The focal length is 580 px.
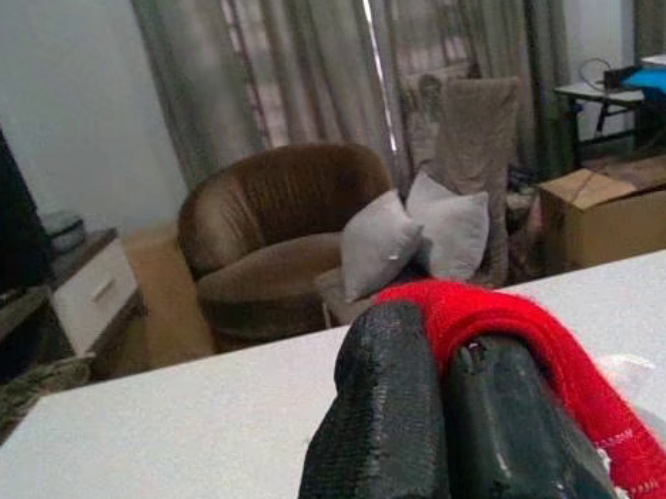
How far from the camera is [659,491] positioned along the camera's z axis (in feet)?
0.253

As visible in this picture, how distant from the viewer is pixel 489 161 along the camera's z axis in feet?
4.408

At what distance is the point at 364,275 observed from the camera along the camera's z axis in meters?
1.388

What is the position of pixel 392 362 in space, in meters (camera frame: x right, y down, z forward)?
(0.007, 0.014, 0.071)

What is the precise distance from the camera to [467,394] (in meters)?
0.067

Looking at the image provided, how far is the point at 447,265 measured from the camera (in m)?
1.352

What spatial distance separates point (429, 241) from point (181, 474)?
94.0 cm

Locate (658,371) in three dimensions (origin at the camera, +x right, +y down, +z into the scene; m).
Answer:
(0.279, 0.104, 0.477)

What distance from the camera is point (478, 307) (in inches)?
3.12

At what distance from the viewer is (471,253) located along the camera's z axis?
134.2 centimetres

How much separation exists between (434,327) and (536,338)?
0.014m

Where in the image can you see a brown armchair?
(280, 245)

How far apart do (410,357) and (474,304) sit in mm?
14

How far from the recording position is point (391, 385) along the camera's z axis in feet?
0.220

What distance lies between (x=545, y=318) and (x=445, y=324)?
1.5 cm
